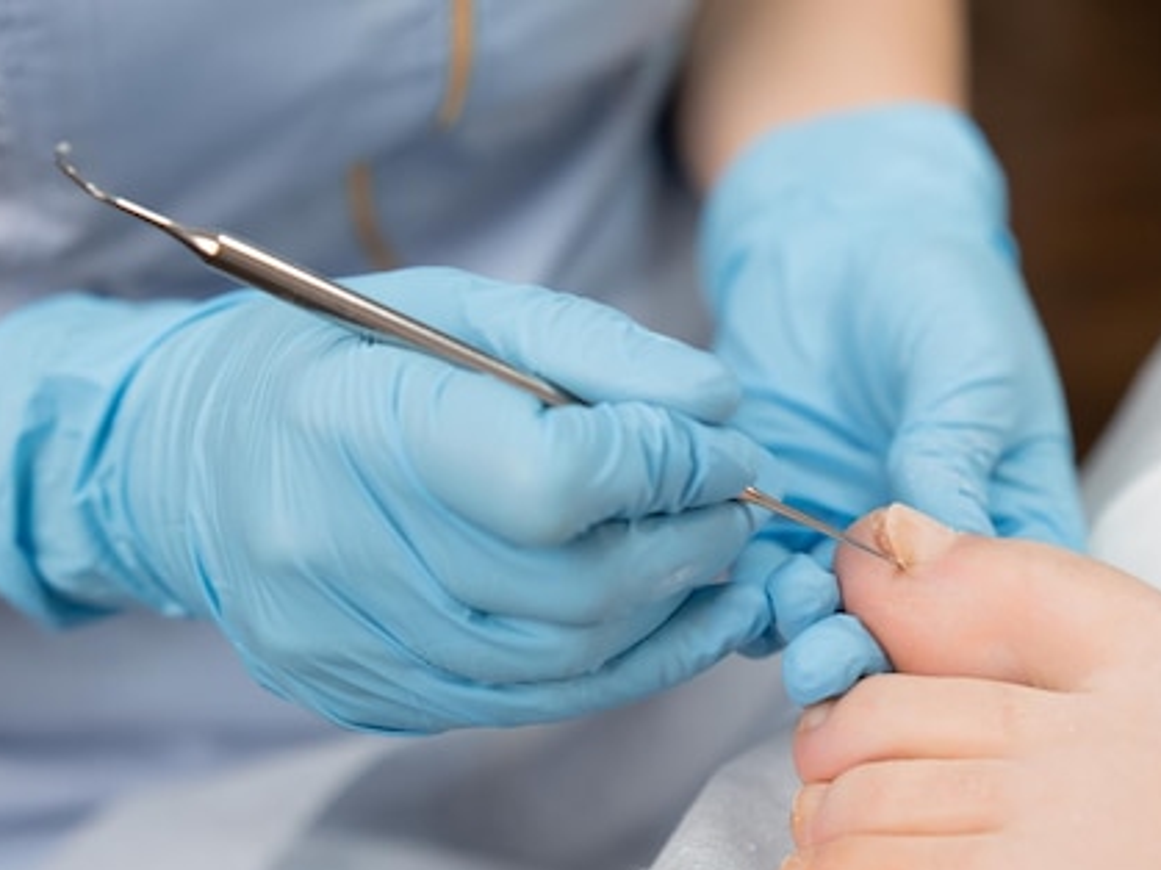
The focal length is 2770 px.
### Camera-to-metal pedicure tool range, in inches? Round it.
Somewhere near 18in.

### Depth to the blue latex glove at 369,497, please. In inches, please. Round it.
19in from the camera.

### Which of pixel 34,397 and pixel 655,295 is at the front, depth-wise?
Pixel 34,397 is nearer the lens.

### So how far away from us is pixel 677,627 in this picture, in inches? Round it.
About 20in.

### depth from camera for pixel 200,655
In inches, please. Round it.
The depth is 24in.

